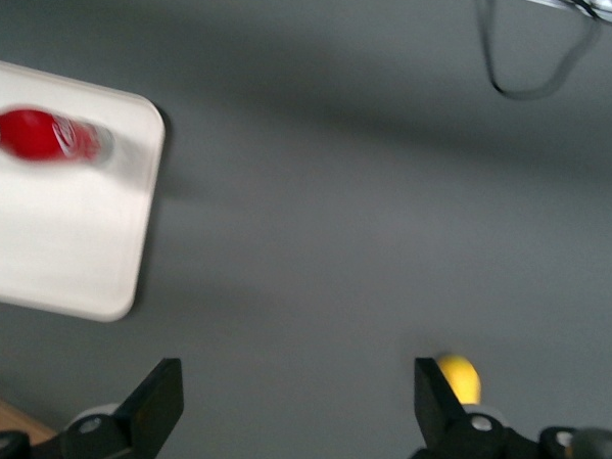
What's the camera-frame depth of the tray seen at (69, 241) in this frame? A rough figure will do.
19 inches

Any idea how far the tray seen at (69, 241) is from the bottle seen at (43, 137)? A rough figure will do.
7 inches

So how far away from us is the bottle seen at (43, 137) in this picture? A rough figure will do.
14 inches

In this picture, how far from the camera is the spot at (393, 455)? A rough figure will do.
21 inches

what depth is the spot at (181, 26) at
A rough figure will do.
18 inches

